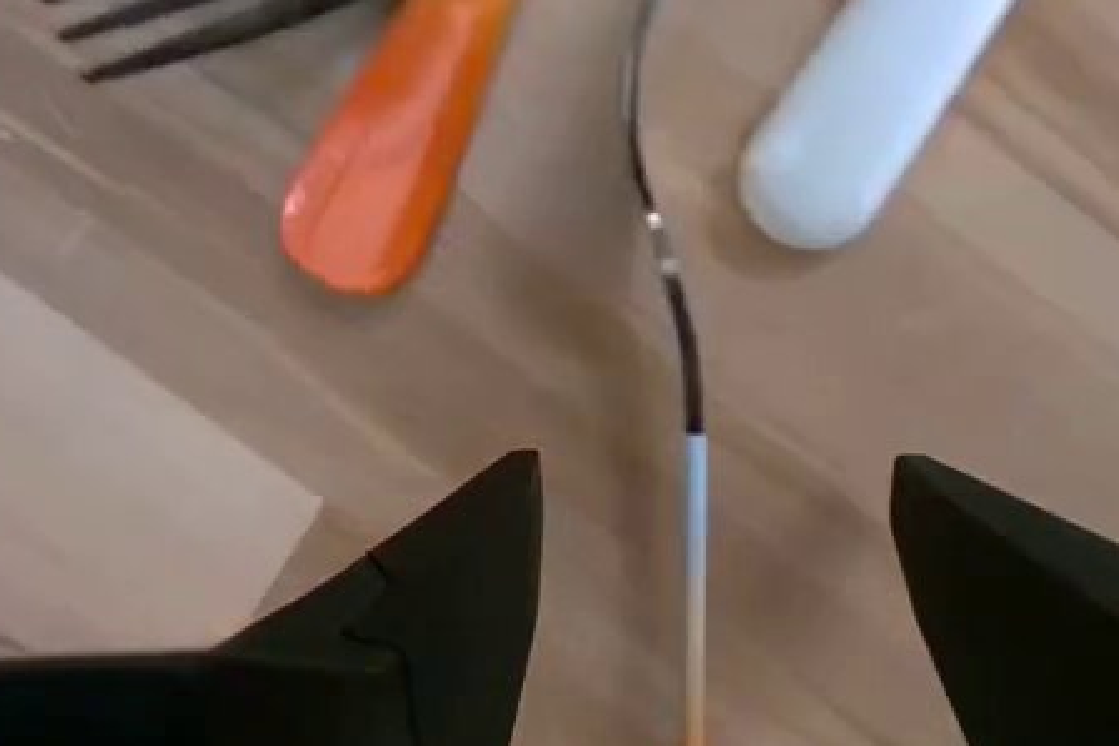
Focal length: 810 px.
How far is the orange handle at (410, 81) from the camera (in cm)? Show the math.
Actual size ≈ 1.7 cm
Endpoints: (362, 63), (481, 109)
Apparent size = √((481 − 362)² + (109 − 63)²) = 128 px
Distance from the camera = focal length × actual size ÷ apparent size = 810 × 1.7 ÷ 128 = 10.8 cm
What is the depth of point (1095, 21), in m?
0.102
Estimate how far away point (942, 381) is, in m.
0.114
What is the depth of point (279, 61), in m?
0.114
